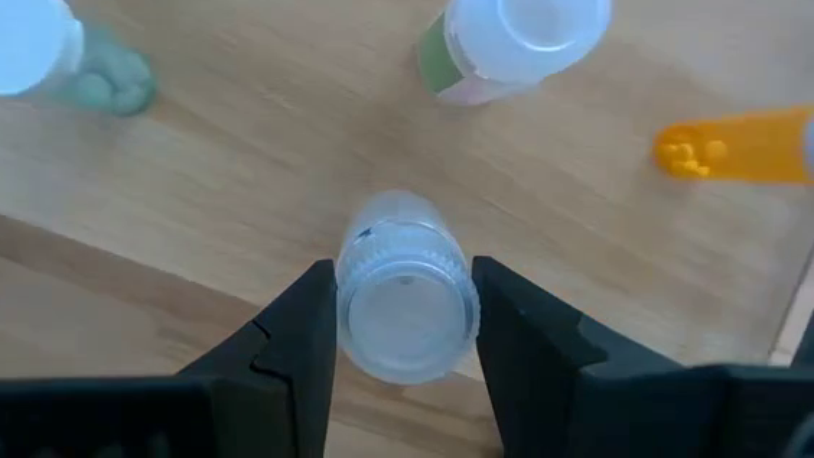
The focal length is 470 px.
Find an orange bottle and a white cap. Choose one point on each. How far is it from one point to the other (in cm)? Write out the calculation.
Orange bottle: pixel (754, 146), depth ≈ 13.6 cm
White cap: pixel (0, 26), depth ≈ 9.2 cm
Difference in the image plane ≈ 18.9 cm
Depth difference = 13.6 - 9.2 = 4.4 cm
Distance = √(difference in the image plane² + depth difference²) = √(18.9² + 4.4²) = 19.4 cm
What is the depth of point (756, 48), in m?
0.174
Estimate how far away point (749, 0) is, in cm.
17.3
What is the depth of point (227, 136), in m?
0.158
